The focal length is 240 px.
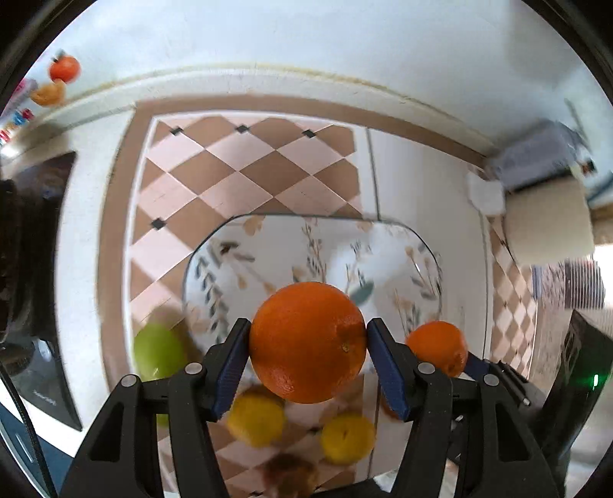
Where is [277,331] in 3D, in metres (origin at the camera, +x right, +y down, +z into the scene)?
(-0.014, 0.032, 0.101)

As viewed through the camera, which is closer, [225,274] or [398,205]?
[225,274]

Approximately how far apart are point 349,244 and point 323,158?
11.0 cm

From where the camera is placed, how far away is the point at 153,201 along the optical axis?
209 mm

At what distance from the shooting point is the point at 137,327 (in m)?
0.193

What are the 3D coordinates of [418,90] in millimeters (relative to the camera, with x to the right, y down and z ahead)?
(155, -240, 242)

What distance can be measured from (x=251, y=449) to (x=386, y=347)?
0.245 metres

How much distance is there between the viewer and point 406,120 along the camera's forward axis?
30.1 centimetres

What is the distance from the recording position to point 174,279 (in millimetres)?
209

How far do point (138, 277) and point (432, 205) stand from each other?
0.381 metres

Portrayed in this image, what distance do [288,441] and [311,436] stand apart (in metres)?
0.028

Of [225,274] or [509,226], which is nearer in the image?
[225,274]

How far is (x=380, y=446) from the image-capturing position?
0.244 metres

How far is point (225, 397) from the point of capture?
67 millimetres

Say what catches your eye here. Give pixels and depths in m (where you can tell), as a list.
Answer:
- checkered tablecloth [230, 169]: 0.234 m
- clear glass bowl [268, 245]
- green apple [159, 353]: 0.157 m
- brown fruit [291, 475]

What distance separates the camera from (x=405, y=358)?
7.8 cm

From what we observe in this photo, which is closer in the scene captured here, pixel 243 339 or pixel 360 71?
pixel 243 339

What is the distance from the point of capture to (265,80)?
0.736ft
